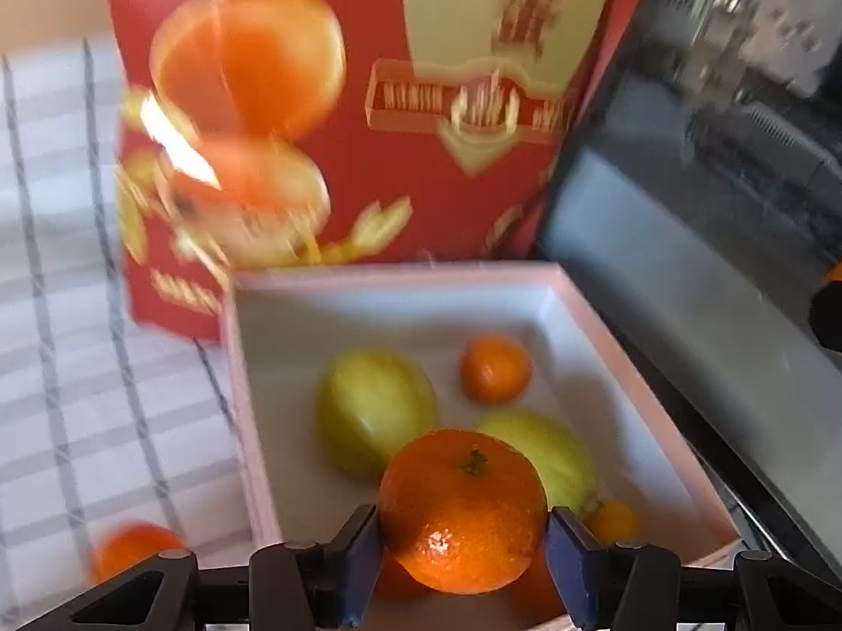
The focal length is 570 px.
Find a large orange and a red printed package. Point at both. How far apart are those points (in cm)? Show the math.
Large orange: at (460, 502), depth ≈ 12.7 cm
Red printed package: at (363, 67), depth ≈ 21.9 cm
Offset in the image plane ≈ 16.8 cm
Depth offset = 21.9 − 12.7 = 9.2 cm
Straight-line distance = √(offset in the image plane² + depth offset²) = √(16.8² + 9.2²) = 19.2 cm
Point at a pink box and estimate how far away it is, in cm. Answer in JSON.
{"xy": [286, 322], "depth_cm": 28.0}
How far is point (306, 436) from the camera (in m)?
0.28
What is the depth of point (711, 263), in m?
0.30
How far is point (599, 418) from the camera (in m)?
0.32
